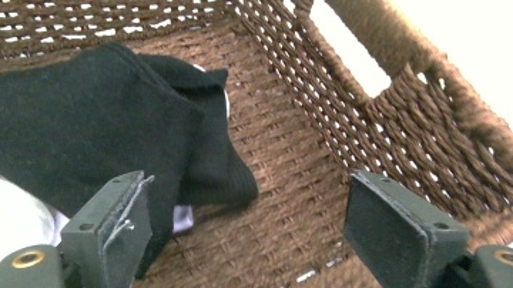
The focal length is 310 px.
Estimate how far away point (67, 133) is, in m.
0.151
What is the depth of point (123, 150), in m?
0.156
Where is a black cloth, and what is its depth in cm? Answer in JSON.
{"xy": [106, 114], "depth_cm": 15.5}
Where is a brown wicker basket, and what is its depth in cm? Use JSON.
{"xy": [262, 278], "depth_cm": 20.8}
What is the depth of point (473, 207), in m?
0.163
